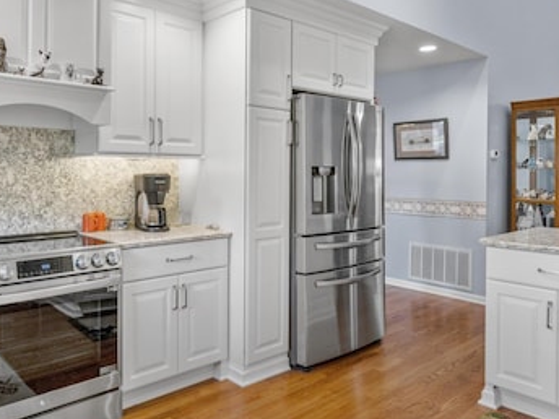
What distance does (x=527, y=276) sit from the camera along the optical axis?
8.97 feet

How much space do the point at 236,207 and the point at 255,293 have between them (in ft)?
1.81

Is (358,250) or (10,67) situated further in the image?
(358,250)

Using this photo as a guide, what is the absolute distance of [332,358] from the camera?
353cm

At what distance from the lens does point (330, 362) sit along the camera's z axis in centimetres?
354

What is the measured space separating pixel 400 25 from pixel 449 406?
267 cm

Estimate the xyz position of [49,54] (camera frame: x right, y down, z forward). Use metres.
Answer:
(-1.16, -0.78, 2.42)

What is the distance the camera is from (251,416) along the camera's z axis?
2748 millimetres

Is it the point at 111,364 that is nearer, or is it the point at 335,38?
the point at 111,364

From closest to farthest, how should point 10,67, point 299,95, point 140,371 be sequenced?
point 10,67
point 140,371
point 299,95

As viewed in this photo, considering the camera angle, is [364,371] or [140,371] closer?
[140,371]

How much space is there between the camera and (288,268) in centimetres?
334

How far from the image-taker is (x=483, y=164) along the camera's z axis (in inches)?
201

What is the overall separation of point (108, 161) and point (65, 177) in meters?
0.29

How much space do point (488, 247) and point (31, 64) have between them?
2.60 m

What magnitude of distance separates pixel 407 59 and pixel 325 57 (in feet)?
6.22

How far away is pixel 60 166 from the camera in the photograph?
292 cm

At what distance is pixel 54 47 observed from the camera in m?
2.45

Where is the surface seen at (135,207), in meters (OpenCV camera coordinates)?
(-0.95, -0.02, 3.23)

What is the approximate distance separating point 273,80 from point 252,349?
1.69 m

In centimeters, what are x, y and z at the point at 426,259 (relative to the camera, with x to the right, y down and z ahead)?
(155, 52, 558)

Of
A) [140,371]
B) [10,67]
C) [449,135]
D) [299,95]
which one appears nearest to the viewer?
[10,67]

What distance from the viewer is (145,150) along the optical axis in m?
2.99
